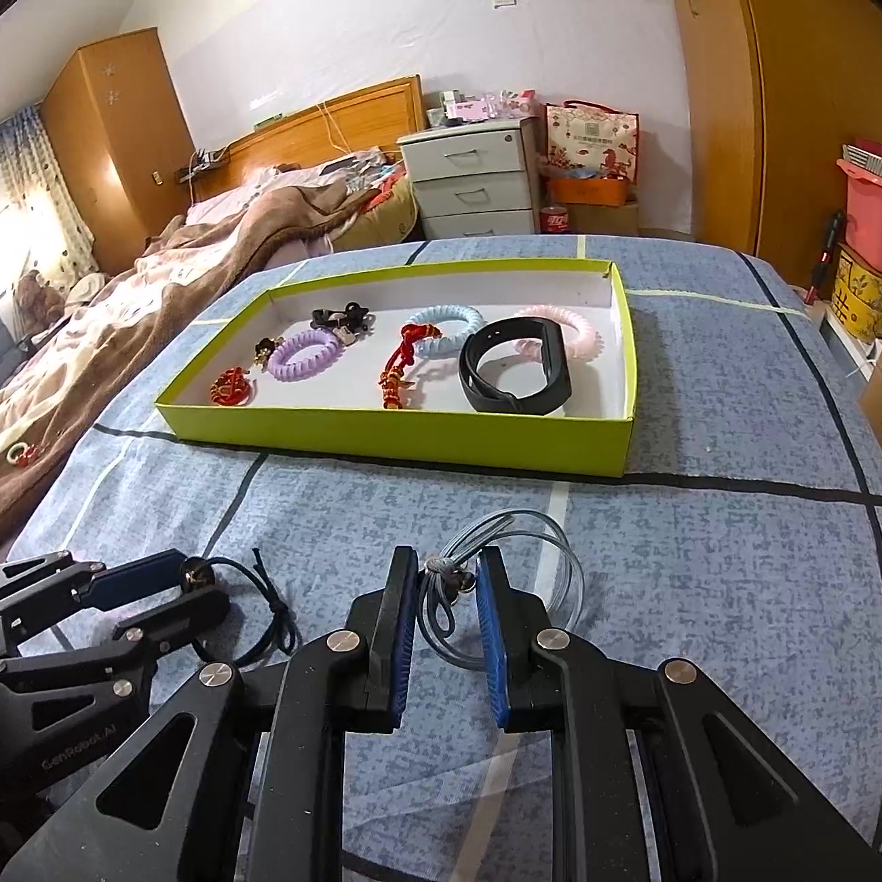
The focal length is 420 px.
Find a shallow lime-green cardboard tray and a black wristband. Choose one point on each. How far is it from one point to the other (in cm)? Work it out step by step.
Shallow lime-green cardboard tray: pixel (575, 445), depth ≈ 15.3 cm
Black wristband: pixel (485, 399), depth ≈ 18.5 cm
Difference in the image plane ≈ 3.8 cm
Depth difference = 18.5 - 15.3 = 3.2 cm
Total distance = √(difference in the image plane² + depth difference²) = √(3.8² + 3.2²) = 5.0 cm
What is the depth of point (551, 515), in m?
0.158
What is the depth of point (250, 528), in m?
0.182
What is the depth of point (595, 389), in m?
0.199
